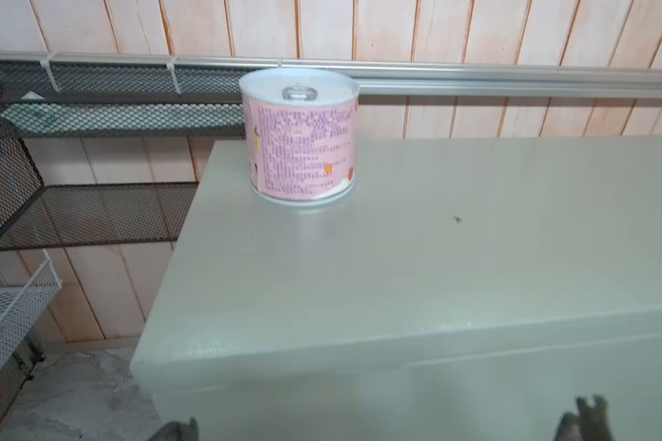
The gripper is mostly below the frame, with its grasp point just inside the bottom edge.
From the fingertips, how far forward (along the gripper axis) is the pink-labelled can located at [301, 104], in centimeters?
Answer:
Close to 14.8 centimeters.
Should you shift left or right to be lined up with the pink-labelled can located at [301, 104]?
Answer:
Looks like left.
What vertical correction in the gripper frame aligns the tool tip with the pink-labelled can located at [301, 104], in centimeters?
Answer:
Shift 5.2 centimeters up.
